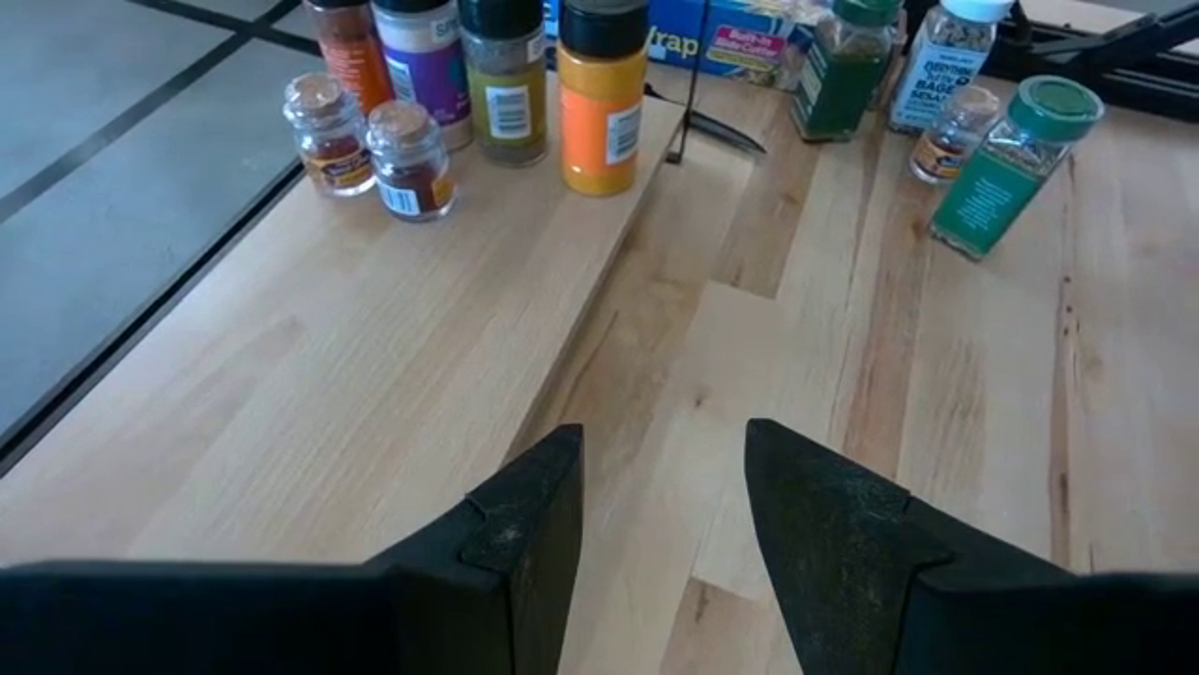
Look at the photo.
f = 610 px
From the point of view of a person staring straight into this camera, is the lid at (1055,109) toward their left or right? left
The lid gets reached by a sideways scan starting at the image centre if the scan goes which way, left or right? right
